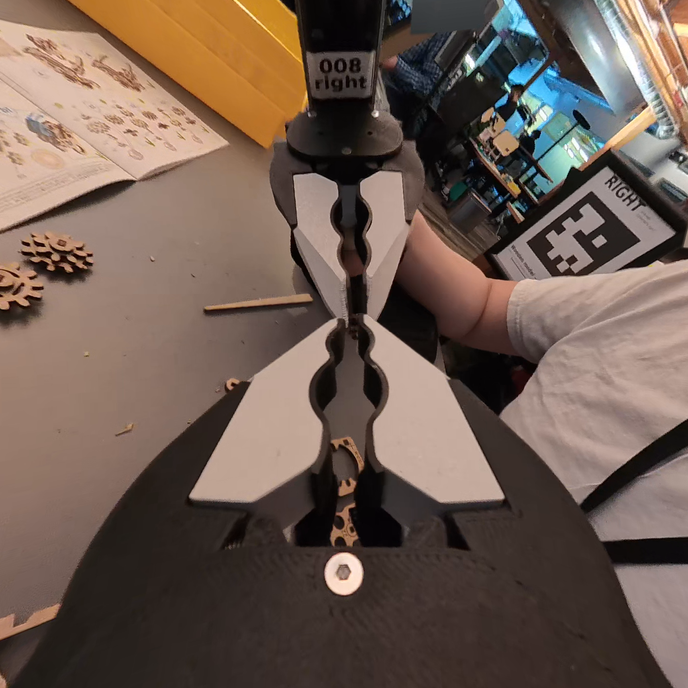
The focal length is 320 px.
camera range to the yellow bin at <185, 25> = 33.1 centimetres.
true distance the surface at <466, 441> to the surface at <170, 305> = 20.0 centimetres.
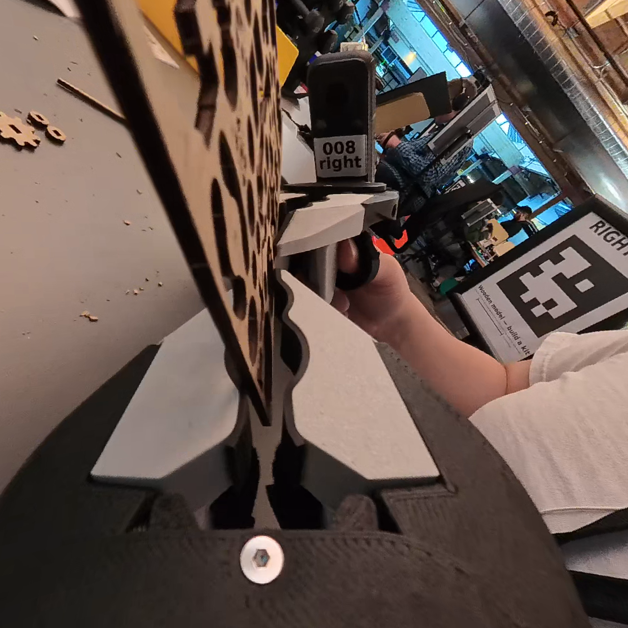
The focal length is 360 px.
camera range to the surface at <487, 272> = 81.4 centimetres.
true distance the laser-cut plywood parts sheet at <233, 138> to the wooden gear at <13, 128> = 18.4 centimetres.
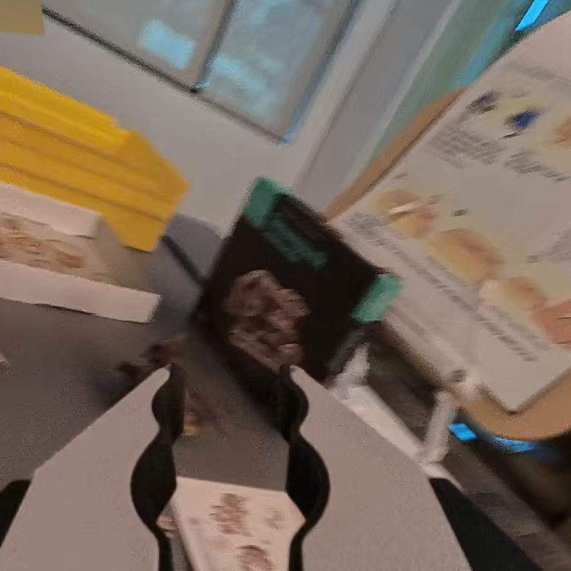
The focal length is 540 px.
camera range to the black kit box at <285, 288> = 51.3 centimetres.
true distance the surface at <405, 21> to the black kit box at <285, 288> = 350.7 centimetres.
